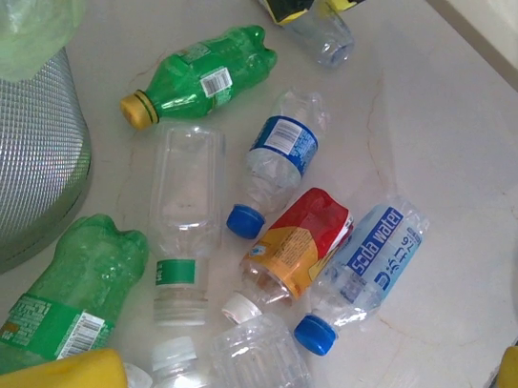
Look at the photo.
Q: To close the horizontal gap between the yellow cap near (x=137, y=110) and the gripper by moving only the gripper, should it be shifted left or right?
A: left
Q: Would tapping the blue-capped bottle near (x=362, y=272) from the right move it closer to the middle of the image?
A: yes
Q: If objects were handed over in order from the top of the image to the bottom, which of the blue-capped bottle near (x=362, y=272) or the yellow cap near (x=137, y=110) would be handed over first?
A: the yellow cap
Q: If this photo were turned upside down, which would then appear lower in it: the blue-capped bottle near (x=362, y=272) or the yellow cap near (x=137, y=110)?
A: the yellow cap
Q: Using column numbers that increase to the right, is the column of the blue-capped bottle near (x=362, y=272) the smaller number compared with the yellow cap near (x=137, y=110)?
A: no
